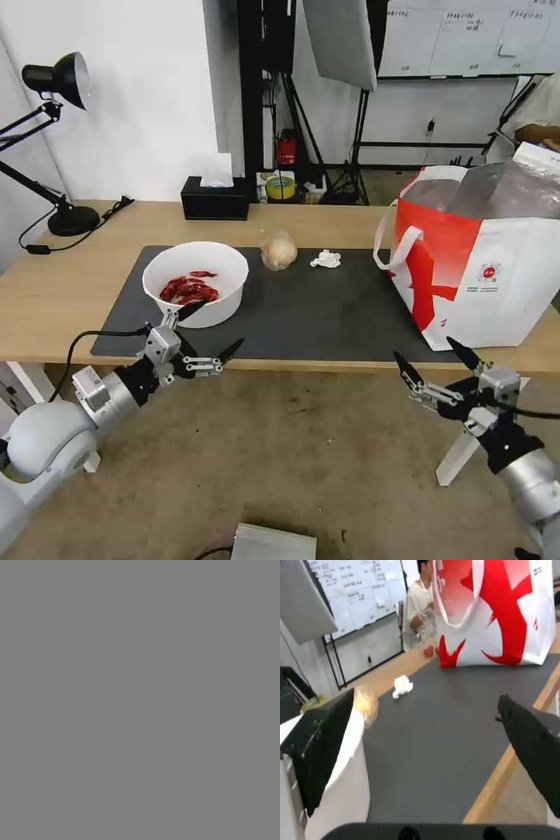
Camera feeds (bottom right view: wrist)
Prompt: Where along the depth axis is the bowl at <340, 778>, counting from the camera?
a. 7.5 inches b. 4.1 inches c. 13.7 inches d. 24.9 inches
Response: a.

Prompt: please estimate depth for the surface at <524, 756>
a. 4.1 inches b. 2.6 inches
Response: a.

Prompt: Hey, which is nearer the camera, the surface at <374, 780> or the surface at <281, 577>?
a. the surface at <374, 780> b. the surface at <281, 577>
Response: a.

